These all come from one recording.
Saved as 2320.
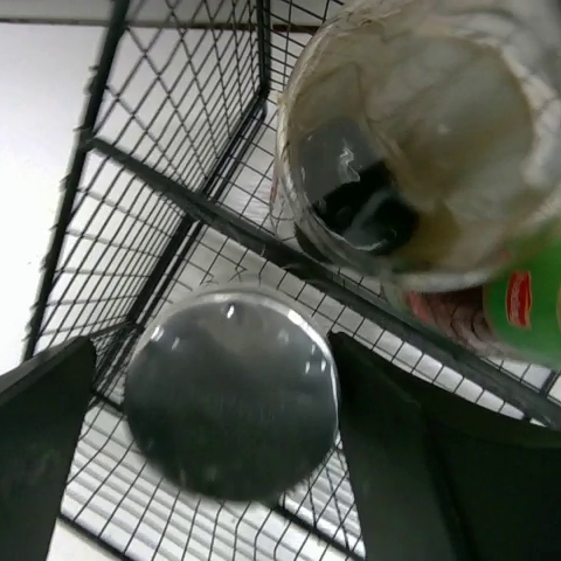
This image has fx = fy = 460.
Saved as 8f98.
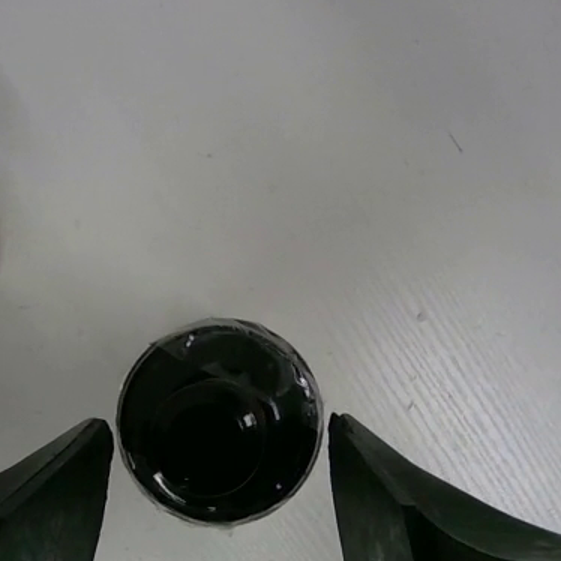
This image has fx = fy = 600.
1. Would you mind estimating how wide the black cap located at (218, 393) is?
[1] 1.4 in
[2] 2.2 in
2
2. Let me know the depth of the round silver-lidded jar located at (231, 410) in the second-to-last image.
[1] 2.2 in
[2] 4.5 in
2
